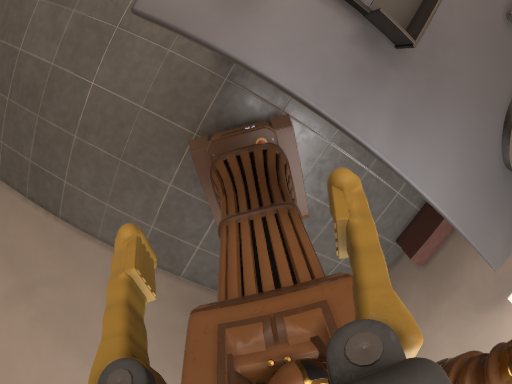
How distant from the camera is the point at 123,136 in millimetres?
1135

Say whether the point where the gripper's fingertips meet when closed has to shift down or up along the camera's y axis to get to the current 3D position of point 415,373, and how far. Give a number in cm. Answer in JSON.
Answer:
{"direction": "down", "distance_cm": 1.6}

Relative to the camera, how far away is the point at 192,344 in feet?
1.22

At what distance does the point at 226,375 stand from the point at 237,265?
0.28 m

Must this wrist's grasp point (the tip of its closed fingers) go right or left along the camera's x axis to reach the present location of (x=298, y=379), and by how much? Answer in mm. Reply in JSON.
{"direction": "right", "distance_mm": 64}

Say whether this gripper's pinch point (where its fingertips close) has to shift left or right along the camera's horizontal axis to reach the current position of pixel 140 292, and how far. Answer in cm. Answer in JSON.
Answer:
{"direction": "left", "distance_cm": 4.1}

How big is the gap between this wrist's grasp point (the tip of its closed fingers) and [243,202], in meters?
0.68

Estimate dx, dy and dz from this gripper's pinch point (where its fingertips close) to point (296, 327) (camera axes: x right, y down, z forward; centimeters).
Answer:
(7.5, 19.7, 22.2)

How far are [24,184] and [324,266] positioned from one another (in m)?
2.09

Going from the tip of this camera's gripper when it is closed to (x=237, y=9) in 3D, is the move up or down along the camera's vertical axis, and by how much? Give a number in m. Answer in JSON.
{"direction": "up", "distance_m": 0.281}

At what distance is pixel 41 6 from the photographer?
2.432ft

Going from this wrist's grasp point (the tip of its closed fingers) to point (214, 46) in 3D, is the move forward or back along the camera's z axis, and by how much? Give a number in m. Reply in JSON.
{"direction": "forward", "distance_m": 0.194}

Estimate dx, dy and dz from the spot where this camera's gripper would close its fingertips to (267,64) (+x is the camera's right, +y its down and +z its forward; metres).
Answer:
(0.028, -0.204, 0.212)

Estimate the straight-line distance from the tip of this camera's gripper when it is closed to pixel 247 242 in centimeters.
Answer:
50.6

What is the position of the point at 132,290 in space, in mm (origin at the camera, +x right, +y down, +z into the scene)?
(-52, 42, 93)

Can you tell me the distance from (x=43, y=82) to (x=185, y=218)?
113.2cm

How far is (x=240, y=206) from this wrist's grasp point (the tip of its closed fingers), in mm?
667

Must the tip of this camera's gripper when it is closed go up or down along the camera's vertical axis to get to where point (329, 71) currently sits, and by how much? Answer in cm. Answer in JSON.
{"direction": "up", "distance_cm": 20.3}

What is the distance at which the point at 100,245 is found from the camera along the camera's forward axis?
4.493 ft

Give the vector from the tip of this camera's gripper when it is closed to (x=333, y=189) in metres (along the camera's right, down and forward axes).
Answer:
(0.047, -0.015, -0.020)
